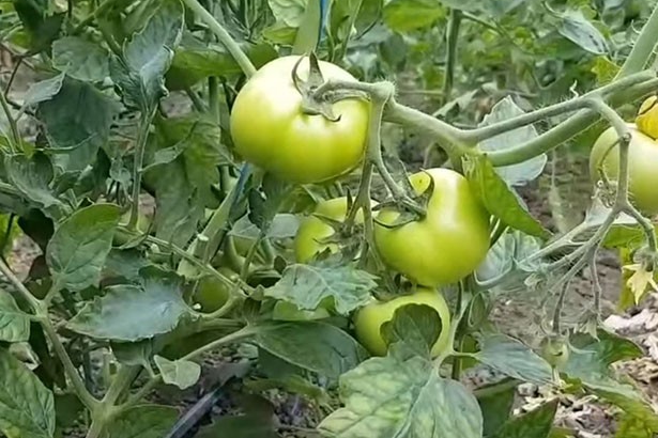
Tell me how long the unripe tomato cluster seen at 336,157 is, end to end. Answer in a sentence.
The maximum extent of the unripe tomato cluster seen at 336,157 is roughly 16.4cm.

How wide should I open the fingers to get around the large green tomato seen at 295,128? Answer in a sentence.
In reality, the large green tomato seen at 295,128 is 7.1cm wide.

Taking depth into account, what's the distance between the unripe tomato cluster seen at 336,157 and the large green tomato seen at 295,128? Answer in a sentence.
The Euclidean distance from the unripe tomato cluster seen at 336,157 to the large green tomato seen at 295,128 measures 2.8cm.

